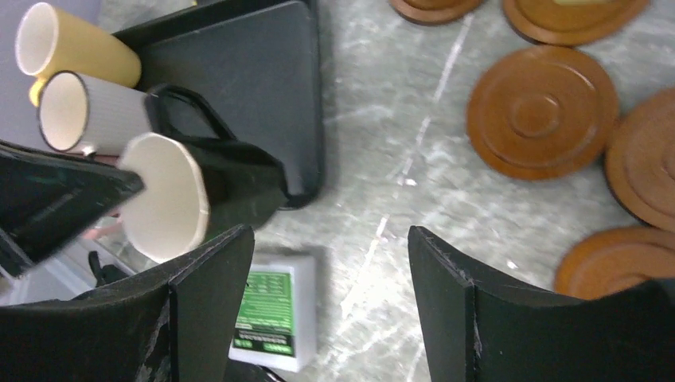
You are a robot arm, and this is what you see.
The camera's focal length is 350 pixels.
Where along the depth axis is the yellow cup, counting from the camera? Reply in plain English.
Answer: About 37.6 centimetres.
